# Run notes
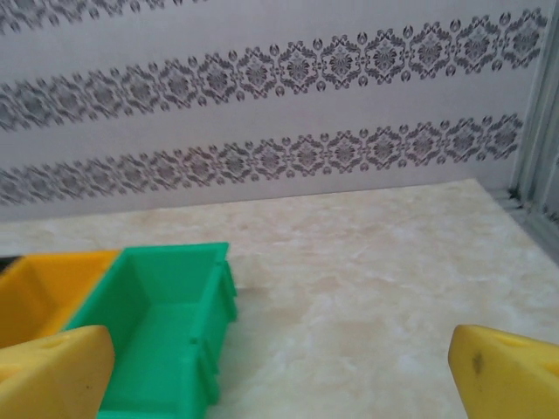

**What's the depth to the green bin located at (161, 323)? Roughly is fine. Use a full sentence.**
The camera's distance to the green bin located at (161, 323) comes out to 0.37 m.

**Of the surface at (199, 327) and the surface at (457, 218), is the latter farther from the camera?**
yes

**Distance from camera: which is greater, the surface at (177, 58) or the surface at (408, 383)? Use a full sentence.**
Between the surface at (177, 58) and the surface at (408, 383), the object deeper in the scene is the surface at (177, 58).

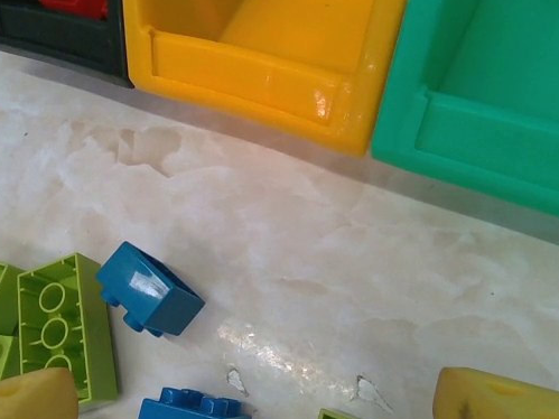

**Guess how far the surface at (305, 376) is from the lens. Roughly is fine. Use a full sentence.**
The surface at (305, 376) sits 0.17 m from the camera.

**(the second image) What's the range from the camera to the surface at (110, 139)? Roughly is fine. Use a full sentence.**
In camera coordinates, the surface at (110, 139) has a depth of 0.24 m.

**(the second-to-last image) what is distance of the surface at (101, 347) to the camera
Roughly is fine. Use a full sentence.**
The estimated depth of the surface at (101, 347) from the camera is 0.09 m.

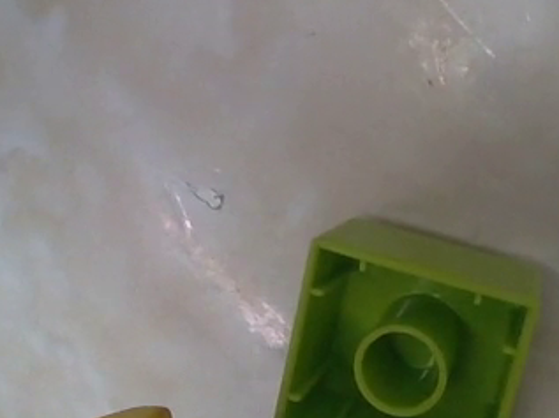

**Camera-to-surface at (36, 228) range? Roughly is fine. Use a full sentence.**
Along the camera's viewing axis, the surface at (36, 228) is 0.14 m out.

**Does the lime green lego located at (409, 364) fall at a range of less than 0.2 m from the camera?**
yes

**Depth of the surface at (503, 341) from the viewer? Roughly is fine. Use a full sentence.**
From where the picture was taken, the surface at (503, 341) is about 0.09 m away.

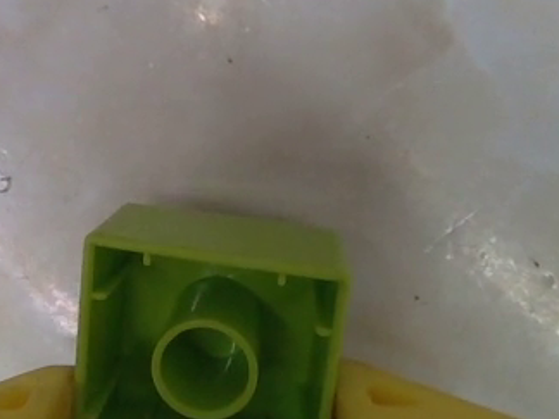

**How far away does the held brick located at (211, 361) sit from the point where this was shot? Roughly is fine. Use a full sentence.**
The camera's distance to the held brick located at (211, 361) comes out to 0.09 m.

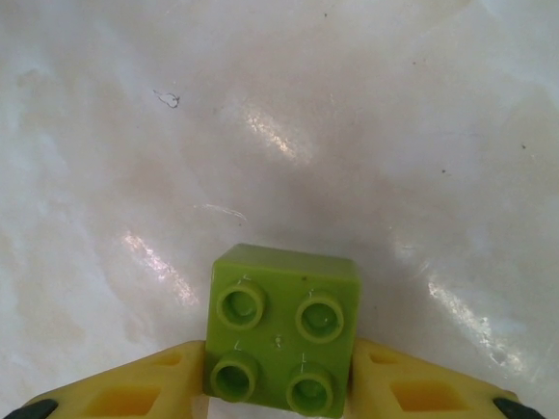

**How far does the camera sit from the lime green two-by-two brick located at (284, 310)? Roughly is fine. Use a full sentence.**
The lime green two-by-two brick located at (284, 310) appears at a camera distance of 0.08 m.

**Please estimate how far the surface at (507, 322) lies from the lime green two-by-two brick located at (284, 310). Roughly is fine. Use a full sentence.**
The lime green two-by-two brick located at (284, 310) lies at a distance from the surface at (507, 322) of about 0.06 m.

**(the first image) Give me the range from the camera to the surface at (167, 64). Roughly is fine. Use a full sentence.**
The distance from the camera to the surface at (167, 64) is 0.49 m.

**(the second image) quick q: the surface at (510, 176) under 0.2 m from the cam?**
yes

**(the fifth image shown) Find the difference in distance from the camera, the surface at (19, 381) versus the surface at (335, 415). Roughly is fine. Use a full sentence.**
The camera's distance to the surface at (19, 381) is greater than its distance to the surface at (335, 415) by 0.03 m.

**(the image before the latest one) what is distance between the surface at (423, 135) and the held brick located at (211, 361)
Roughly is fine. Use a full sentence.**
The actual distance between the surface at (423, 135) and the held brick located at (211, 361) is close to 0.05 m.

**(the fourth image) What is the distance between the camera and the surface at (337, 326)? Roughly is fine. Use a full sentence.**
The surface at (337, 326) is at a depth of 0.08 m.

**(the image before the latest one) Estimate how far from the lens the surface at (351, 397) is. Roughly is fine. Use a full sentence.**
The surface at (351, 397) has a depth from the camera of 0.08 m.

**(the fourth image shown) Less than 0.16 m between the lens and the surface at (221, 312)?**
yes

